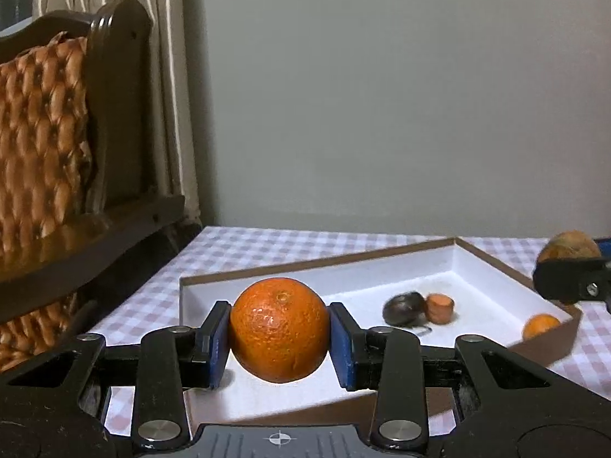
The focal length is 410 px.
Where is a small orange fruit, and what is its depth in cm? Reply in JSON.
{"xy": [278, 323], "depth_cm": 12.7}
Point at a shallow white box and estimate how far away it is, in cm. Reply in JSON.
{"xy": [495, 298], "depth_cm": 39.9}
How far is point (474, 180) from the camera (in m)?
0.600
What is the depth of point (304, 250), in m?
0.576
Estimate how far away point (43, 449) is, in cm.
4.9
